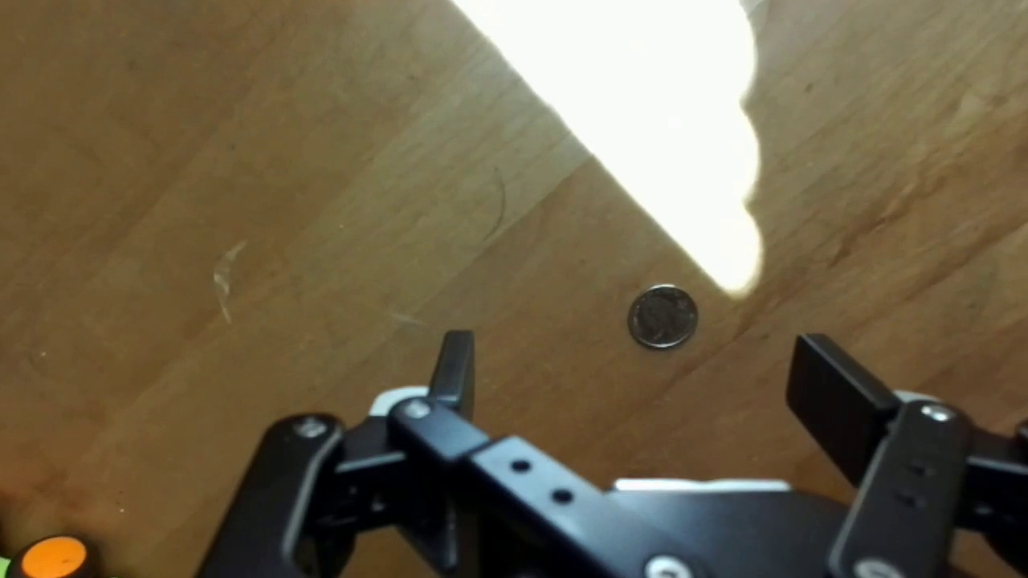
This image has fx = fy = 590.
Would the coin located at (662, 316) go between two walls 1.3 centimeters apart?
No
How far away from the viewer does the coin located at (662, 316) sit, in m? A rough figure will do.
It's about 0.21 meters away.
